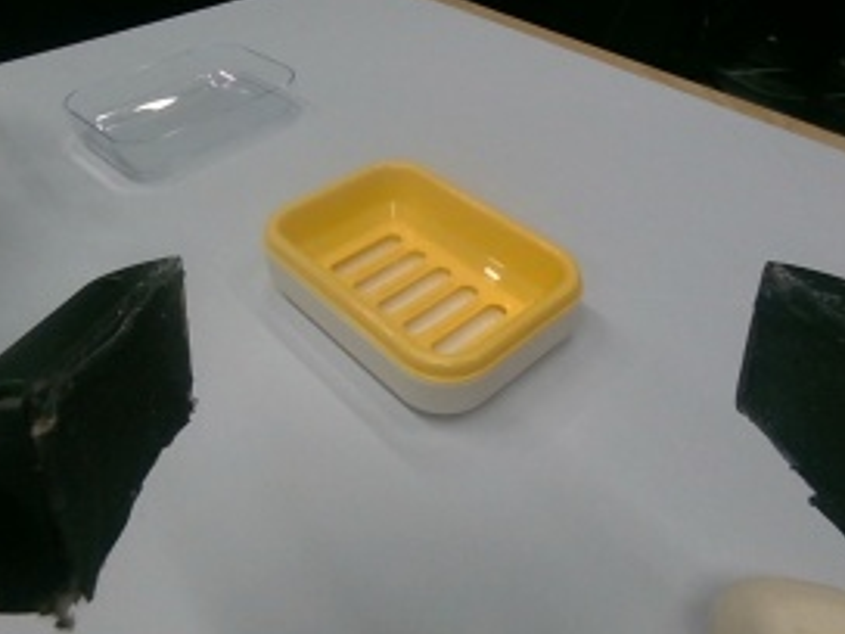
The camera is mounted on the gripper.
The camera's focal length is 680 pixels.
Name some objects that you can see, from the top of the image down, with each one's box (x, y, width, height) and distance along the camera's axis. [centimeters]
- clear glass dish: [65, 44, 236, 139], 46.5 cm
- yellow soap dish: [267, 162, 314, 251], 31.3 cm

